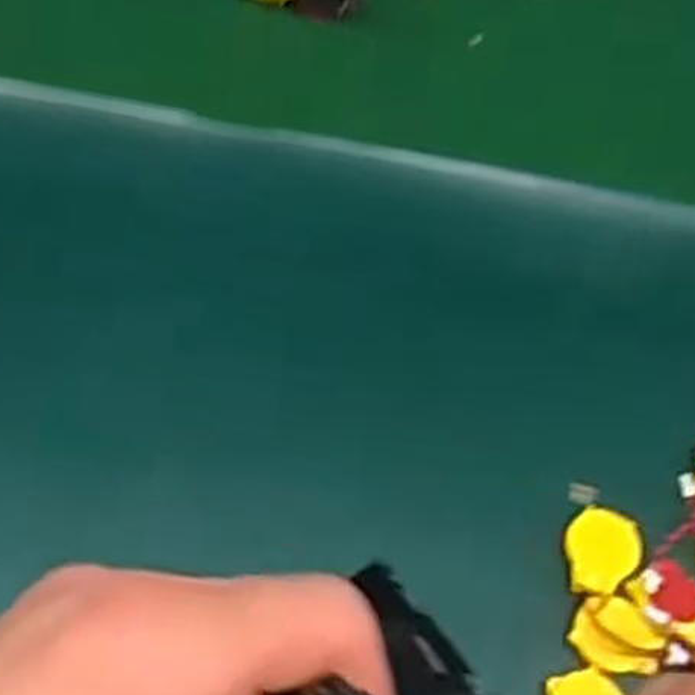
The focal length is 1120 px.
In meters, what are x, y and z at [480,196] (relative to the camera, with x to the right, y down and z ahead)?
(0.043, -0.049, 0.365)

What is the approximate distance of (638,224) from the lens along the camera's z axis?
14.61 inches

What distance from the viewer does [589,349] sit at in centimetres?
35.9

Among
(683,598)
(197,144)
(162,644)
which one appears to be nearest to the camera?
(162,644)

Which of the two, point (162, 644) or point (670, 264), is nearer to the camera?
point (162, 644)

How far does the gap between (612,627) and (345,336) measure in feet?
0.388

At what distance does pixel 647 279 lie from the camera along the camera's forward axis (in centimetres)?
36.4

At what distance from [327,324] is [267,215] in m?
0.040

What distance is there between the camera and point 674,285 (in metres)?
0.363

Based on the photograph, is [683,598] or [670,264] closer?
[683,598]

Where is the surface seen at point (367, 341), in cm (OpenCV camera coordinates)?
(0.6, -0.2, 36.1)

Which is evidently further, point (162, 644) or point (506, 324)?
point (506, 324)

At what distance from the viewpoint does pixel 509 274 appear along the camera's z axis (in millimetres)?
364

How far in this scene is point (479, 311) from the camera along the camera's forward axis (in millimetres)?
362

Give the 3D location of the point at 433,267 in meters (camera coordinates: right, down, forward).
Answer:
(0.027, -0.026, 0.361)

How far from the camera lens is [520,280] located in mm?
363

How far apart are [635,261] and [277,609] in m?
0.215

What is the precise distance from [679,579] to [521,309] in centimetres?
9.6

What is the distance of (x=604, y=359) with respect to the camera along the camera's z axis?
0.358 m

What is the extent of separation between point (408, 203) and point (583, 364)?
7.5 cm

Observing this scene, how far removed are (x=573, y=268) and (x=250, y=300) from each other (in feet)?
0.340

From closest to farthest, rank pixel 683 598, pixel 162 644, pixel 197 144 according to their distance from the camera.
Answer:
pixel 162 644 < pixel 683 598 < pixel 197 144

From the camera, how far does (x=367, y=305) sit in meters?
0.360
